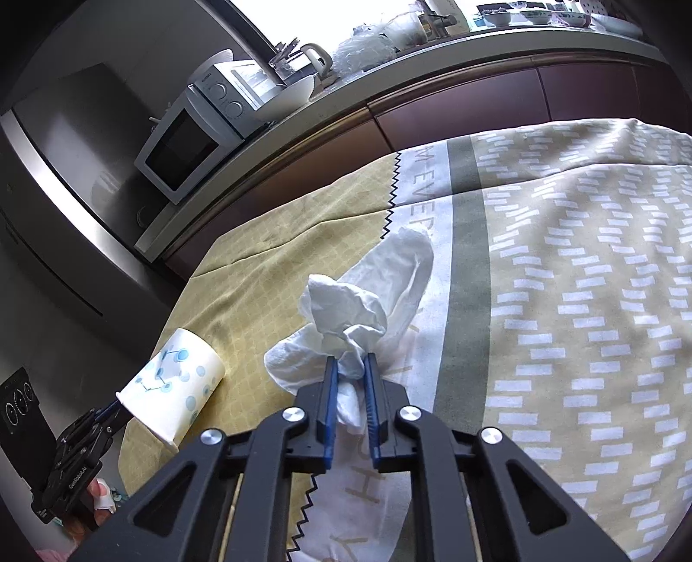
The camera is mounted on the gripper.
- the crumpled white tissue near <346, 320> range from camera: 5.0 inches.
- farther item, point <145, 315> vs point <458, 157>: Point <145, 315>.
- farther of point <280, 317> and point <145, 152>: Point <145, 152>.
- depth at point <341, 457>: 4.3 inches.
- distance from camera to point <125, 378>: 44.2 inches.
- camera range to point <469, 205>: 6.1 inches.
